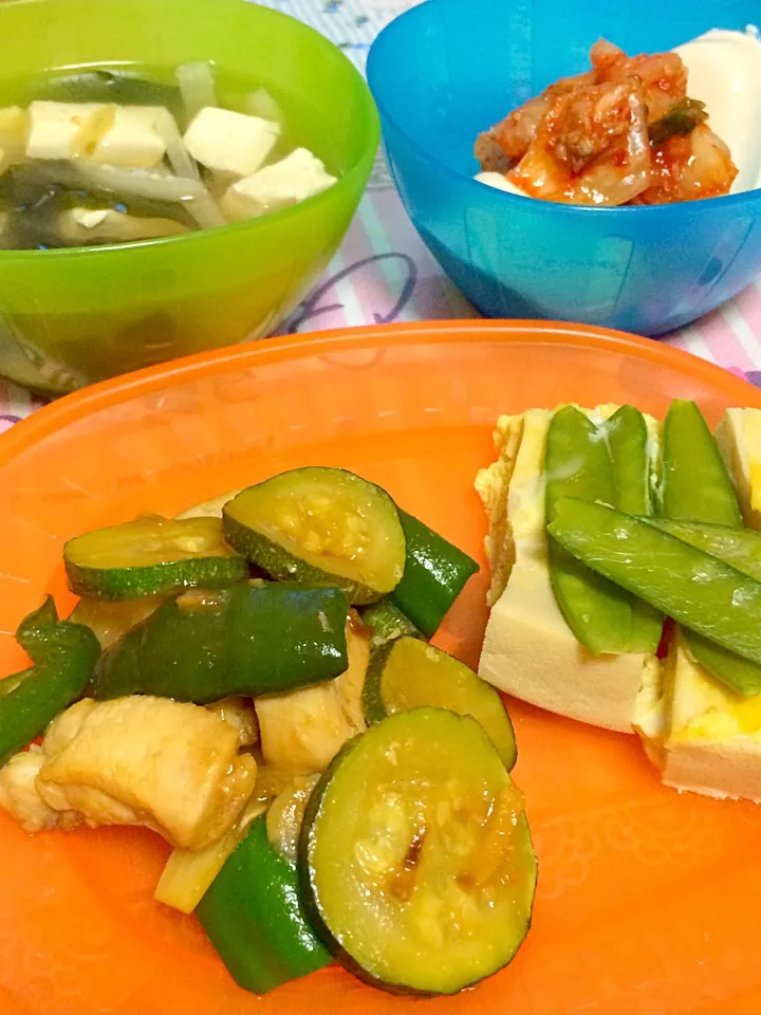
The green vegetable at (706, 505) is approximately 17 millimetres in width.
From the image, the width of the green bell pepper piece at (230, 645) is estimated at 18 millimetres.
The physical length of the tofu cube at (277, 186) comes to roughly 25 millimetres.
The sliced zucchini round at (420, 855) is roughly 37 millimetres across.
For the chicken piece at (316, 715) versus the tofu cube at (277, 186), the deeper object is the tofu cube.
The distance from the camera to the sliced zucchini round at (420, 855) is 217 millimetres.
